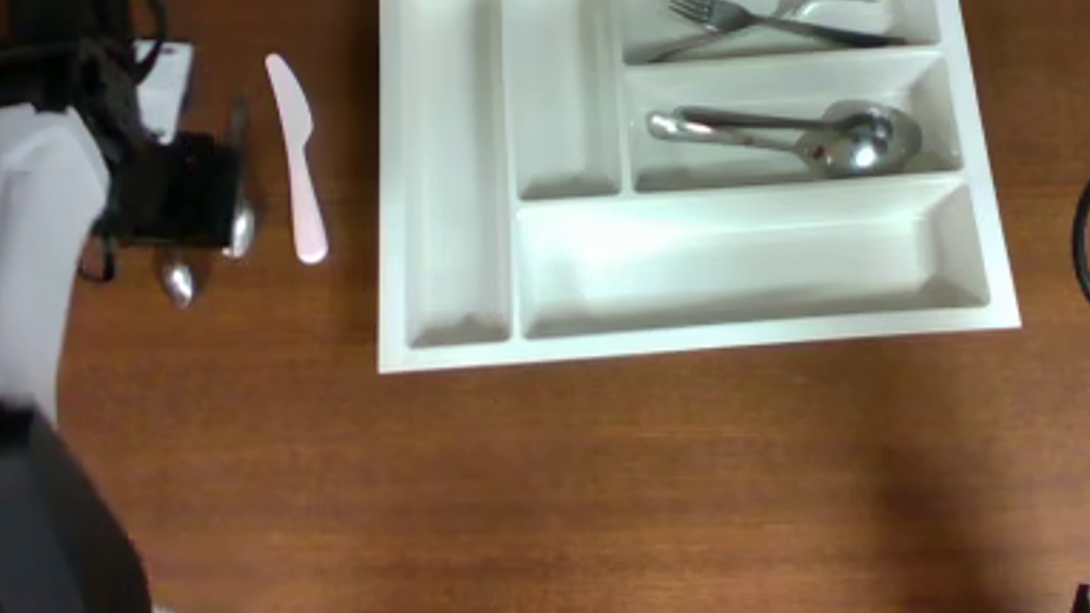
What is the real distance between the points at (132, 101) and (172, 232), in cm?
14.2
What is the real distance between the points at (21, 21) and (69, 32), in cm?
2.6
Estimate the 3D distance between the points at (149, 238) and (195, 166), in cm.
4.9
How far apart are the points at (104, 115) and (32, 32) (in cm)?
8.8
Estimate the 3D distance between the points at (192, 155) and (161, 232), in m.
0.05
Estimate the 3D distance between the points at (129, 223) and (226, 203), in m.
0.06
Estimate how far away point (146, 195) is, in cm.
72.0
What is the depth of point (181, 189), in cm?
76.7
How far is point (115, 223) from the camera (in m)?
0.73
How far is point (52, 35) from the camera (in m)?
0.66
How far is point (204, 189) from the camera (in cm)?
76.9
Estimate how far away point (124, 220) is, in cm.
73.4
